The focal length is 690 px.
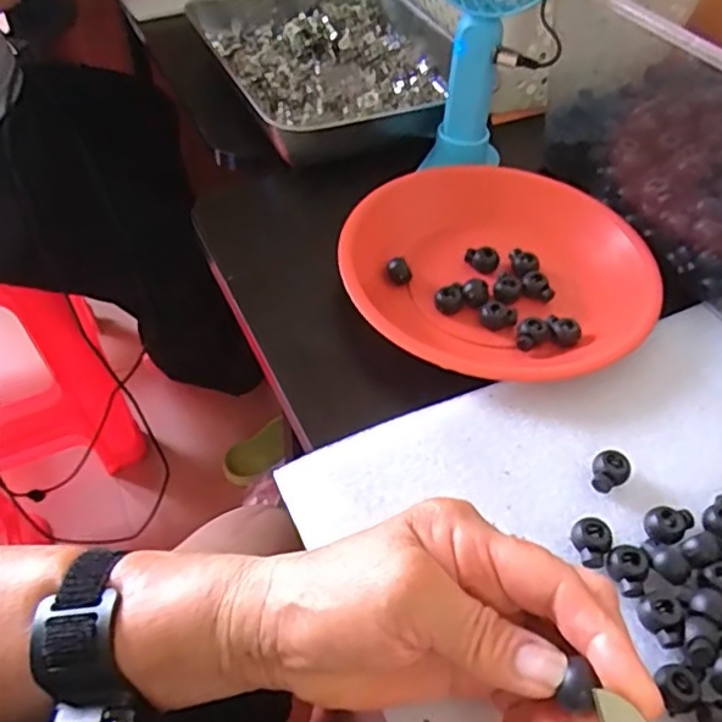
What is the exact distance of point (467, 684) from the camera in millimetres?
266

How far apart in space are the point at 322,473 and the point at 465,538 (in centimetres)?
10.6

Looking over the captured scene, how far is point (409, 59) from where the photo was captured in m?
0.641

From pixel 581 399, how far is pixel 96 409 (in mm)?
874

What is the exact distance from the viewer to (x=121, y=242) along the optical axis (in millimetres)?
872

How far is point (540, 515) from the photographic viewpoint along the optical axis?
33.6 cm

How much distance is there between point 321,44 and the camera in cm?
65.7

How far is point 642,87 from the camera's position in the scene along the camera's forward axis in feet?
1.710

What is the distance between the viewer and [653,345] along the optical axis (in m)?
0.403

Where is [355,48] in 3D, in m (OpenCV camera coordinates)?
(-0.005, -0.297, 0.659)

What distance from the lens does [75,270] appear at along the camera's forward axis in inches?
34.21

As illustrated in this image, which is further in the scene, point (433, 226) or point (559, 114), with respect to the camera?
point (559, 114)

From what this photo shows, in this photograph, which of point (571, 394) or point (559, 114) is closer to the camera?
point (571, 394)

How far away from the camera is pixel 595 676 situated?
22.9 centimetres

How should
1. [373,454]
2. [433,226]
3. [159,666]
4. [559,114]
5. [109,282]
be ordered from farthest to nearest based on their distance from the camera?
[109,282]
[559,114]
[433,226]
[373,454]
[159,666]

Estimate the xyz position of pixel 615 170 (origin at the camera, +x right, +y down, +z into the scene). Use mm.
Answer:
(174, -131, 475)

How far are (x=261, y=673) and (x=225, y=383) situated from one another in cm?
90.2

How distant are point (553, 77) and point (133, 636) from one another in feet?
1.735

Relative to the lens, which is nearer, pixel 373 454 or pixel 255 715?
pixel 373 454

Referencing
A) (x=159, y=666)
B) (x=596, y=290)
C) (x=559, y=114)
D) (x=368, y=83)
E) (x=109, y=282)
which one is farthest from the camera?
(x=109, y=282)

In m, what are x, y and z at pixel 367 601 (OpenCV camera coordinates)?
(0.002, 0.084, 0.241)

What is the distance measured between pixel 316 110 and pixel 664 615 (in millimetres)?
461

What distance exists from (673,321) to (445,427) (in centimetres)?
17.0
